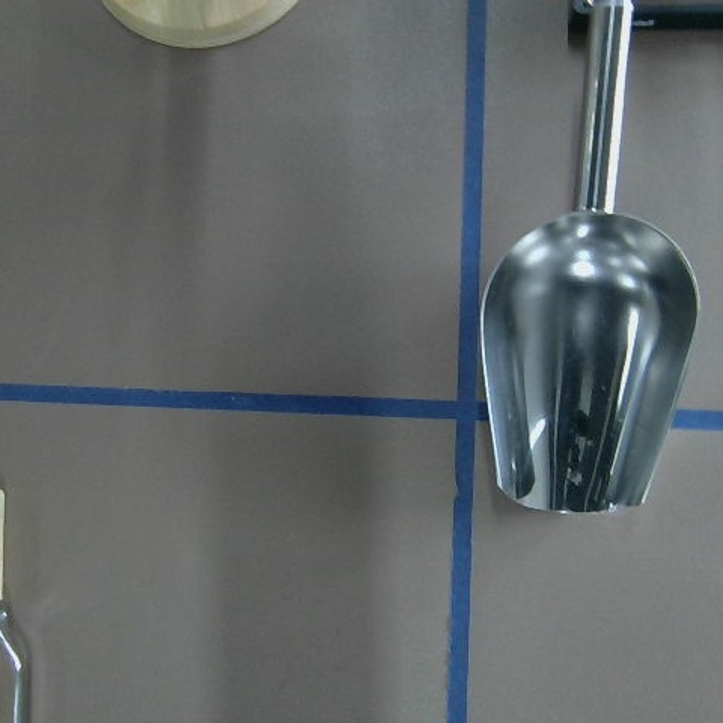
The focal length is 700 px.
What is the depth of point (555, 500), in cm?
34.7
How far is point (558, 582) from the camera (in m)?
0.360
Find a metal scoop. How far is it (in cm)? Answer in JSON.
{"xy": [591, 302], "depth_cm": 32.5}
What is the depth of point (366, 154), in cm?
38.5
